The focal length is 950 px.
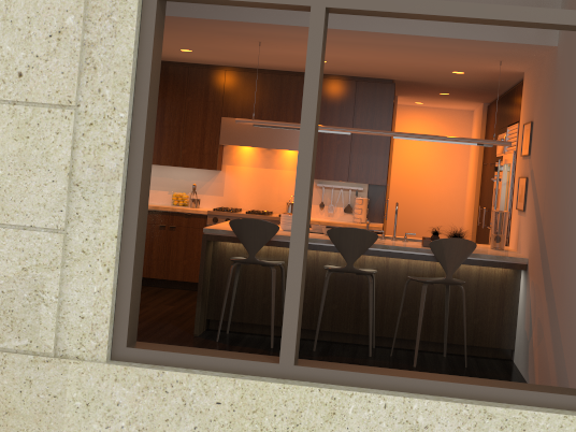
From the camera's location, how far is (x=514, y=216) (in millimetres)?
8875

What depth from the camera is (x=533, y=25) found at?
3.99 meters

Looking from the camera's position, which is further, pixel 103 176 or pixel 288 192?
pixel 288 192

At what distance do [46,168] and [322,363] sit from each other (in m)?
1.47

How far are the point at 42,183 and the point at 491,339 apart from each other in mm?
5021

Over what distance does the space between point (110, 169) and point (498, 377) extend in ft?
14.2

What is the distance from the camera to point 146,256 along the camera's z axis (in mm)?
10844

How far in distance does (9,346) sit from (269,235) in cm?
378

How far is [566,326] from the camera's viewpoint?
19.5ft

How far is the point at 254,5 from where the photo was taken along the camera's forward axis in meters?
4.18

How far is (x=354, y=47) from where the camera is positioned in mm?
8356

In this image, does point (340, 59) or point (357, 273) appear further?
point (340, 59)

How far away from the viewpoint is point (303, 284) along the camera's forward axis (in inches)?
165

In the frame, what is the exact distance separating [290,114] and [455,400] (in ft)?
23.8

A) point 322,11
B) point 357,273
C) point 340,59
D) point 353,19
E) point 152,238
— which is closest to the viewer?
point 322,11

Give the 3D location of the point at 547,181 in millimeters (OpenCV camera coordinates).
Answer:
(1962, -264, 7128)

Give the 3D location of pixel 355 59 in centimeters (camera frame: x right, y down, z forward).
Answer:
(66, -153, 924)

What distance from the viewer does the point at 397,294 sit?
324 inches

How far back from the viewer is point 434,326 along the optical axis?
8194 millimetres

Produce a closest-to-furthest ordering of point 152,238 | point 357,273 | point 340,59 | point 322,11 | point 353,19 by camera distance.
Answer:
point 322,11 < point 353,19 < point 357,273 < point 340,59 < point 152,238

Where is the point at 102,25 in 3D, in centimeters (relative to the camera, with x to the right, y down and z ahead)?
(-80, -82, 411)

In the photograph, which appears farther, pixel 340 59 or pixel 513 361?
pixel 340 59

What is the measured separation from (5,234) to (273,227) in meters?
3.76
